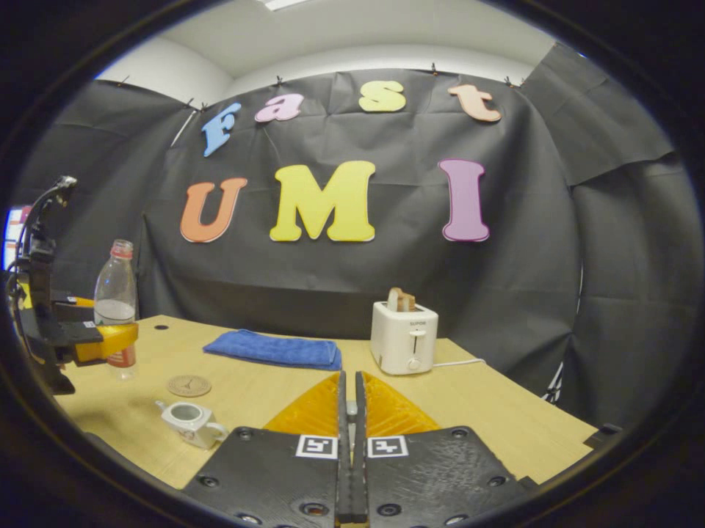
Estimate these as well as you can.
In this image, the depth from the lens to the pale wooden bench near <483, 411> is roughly 11.3 inches.
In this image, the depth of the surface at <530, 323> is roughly 23.1 inches.
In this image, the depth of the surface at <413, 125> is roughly 30.2 inches.
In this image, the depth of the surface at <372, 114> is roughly 31.8 inches.
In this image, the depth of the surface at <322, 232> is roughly 30.1 inches.
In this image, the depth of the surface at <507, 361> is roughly 23.6 inches.
